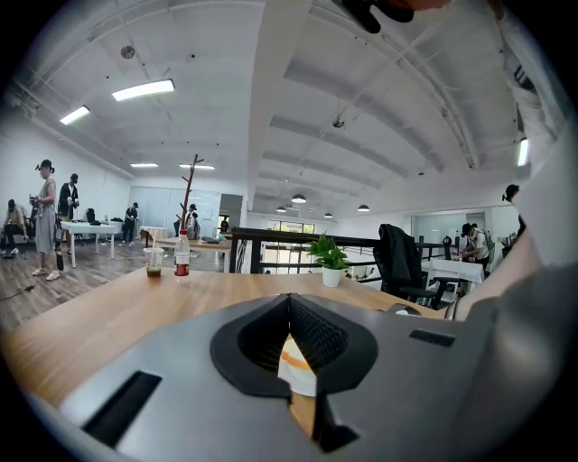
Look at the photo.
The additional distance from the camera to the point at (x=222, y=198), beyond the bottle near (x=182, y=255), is 4.75 m.
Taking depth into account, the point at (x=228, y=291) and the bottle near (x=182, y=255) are 0.24 m apart.
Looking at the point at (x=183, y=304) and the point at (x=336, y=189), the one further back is the point at (x=336, y=189).
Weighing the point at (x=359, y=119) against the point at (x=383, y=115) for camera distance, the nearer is the point at (x=383, y=115).
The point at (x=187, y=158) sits 4.47 m from the camera.
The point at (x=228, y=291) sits 0.51 m from the camera.
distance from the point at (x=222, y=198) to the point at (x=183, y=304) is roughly 5.63 m
